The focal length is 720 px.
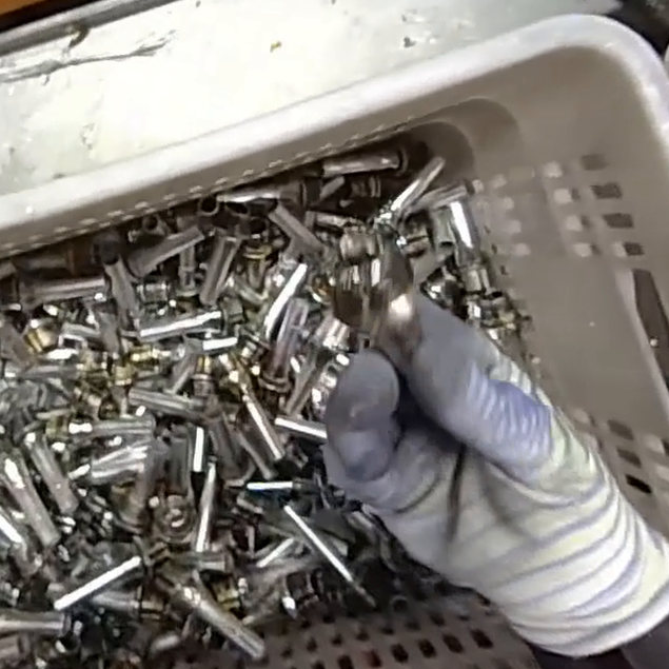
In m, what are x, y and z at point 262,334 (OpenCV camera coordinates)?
(-0.057, -0.003, 0.549)

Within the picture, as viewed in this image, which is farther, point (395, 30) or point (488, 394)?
point (395, 30)

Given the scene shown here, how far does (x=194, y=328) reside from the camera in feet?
1.79

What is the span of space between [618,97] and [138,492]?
401mm

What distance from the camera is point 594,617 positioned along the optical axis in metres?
0.30

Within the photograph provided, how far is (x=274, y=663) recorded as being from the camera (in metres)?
0.51

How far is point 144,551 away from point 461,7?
41.7 centimetres

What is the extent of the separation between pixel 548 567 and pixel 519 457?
0.149ft

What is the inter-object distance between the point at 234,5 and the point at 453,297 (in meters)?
0.28

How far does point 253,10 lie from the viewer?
0.41m

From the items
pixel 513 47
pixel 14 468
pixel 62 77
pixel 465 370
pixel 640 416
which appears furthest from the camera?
pixel 14 468

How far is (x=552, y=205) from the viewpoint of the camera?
0.46 metres

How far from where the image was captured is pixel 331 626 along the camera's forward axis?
0.54 m

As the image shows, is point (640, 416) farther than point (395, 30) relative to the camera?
Yes

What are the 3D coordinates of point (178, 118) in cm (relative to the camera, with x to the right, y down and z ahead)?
(-9.3, -13.0, 40.8)

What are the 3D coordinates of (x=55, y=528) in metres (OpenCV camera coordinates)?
(-0.204, 0.138, 0.527)

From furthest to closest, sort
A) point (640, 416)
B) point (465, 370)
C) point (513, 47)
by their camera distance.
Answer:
point (640, 416) → point (513, 47) → point (465, 370)

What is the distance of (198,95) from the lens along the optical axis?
40.9 cm

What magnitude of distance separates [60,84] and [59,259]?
142 millimetres

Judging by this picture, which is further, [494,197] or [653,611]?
[494,197]

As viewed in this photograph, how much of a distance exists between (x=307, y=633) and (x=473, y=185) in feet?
1.09

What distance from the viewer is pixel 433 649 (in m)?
0.49

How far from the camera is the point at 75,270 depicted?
0.50 m
